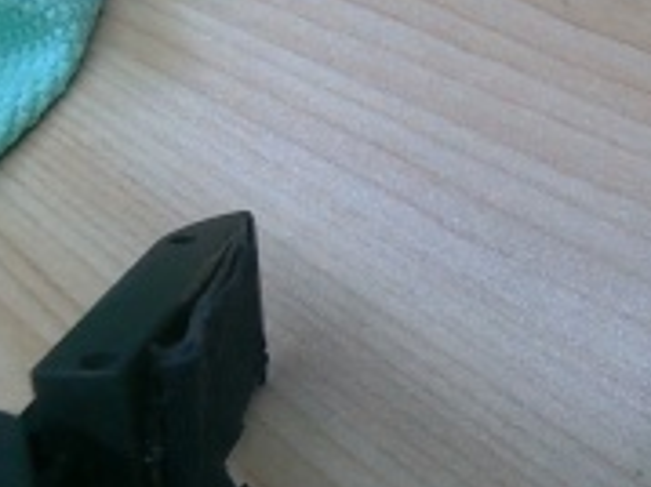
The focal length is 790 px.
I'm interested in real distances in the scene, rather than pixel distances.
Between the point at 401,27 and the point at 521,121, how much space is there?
28 millimetres

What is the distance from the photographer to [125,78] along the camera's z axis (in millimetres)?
136

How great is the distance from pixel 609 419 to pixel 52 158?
9.2 centimetres

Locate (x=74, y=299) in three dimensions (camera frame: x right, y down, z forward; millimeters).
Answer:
(-34, 8, 119)

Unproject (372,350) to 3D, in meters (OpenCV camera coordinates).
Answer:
(0.007, 0.014, 0.108)

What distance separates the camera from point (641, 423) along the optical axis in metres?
0.098

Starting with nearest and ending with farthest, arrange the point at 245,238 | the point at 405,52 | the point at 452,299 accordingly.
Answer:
the point at 245,238 → the point at 452,299 → the point at 405,52

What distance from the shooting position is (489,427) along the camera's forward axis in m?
0.101

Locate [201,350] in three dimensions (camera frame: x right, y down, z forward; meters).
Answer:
(-0.010, 0.009, 0.070)

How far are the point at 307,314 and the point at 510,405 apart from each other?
1.20 inches

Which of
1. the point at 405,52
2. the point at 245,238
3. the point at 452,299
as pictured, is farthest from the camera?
the point at 405,52

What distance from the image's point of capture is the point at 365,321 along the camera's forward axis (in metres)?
0.110

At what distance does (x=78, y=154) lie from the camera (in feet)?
0.427

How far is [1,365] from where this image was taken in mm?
116

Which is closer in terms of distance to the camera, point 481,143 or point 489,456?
point 489,456

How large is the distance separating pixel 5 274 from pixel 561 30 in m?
0.094

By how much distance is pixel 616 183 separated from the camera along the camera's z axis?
114 millimetres

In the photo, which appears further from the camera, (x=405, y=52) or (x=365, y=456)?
(x=405, y=52)

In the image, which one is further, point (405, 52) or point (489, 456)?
point (405, 52)

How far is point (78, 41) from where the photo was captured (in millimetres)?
136

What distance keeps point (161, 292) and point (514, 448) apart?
50mm

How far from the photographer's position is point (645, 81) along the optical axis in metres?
0.121
